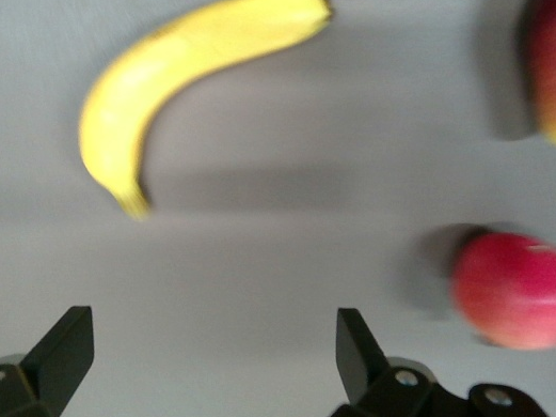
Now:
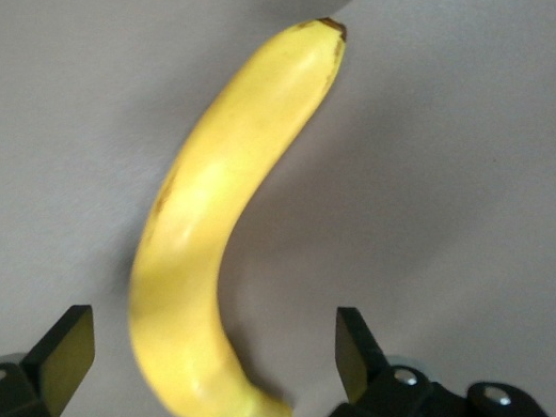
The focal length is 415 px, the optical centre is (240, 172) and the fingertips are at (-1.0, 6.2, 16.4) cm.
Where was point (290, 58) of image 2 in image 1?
[289, 7]
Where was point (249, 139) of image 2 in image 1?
[234, 36]
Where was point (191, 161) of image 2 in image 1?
[191, 24]
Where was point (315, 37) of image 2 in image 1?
[310, 6]
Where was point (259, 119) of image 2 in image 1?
[247, 29]
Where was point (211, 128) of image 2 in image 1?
[216, 13]
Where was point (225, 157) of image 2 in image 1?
[214, 36]
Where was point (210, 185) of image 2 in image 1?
[195, 46]
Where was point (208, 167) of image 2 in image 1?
[200, 34]
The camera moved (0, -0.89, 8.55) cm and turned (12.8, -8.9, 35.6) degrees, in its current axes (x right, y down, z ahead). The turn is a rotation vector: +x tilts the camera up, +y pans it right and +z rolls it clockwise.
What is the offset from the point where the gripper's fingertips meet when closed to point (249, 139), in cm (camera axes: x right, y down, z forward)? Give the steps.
Same point in image 1: (234, 36)
Lens distortion: small
With the camera's turn undone = (234, 36) rotated by (-12.8, 8.9, -35.6) degrees = (246, 136)
Disparity in x = 246 − 249 = -3 px, too small to triangulate
Depth ≈ 16.3 cm
Right of the camera = (x − centre x) × depth / focal length = (249 − 240) × 16.3 / 415 = 0.4 cm
Down from the camera = (y − centre y) × depth / focal length = (139 − 172) × 16.3 / 415 = -1.3 cm
From the fingertips = (right, down, depth) − fingertips = (0.4, -1.3, 16.3) − (-1.0, 6.2, 16.4) = (1.4, -7.5, -0.1) cm
Between the fingers? no
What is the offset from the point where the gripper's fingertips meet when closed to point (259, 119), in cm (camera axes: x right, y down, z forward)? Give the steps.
Same point in image 1: (247, 29)
Lens distortion: small
With the camera's turn undone = (247, 29) rotated by (-12.8, 8.9, -35.6) degrees = (253, 124)
Disparity in x = 253 − 259 = -6 px, too small to triangulate
Depth ≈ 16.3 cm
Right of the camera = (x − centre x) × depth / focal length = (259 − 240) × 16.3 / 415 = 0.7 cm
Down from the camera = (y − centre y) × depth / focal length = (119 − 172) × 16.3 / 415 = -2.1 cm
From the fingertips = (right, down, depth) − fingertips = (0.7, -2.1, 16.3) − (-1.0, 6.2, 16.4) = (1.7, -8.3, -0.1) cm
Between the fingers? no
